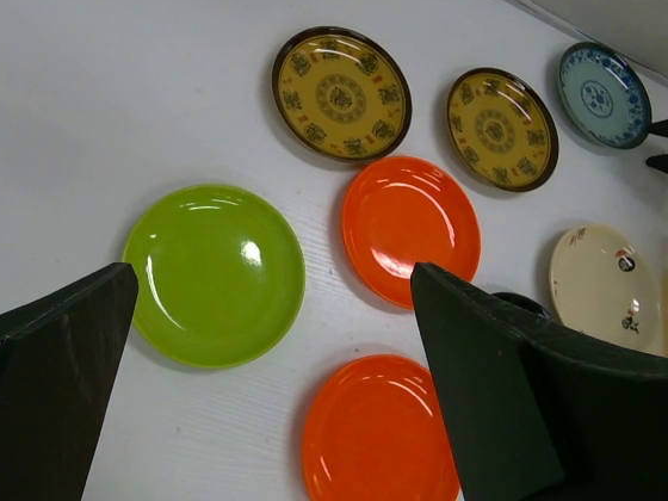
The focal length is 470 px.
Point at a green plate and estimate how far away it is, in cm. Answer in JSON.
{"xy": [212, 255], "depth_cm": 38.9}
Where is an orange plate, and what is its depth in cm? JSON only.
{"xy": [409, 215], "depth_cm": 46.0}
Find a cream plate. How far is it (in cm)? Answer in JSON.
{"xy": [605, 295], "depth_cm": 51.2}
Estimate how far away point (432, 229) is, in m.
0.464
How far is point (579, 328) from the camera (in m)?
0.489
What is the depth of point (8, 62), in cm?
38.8
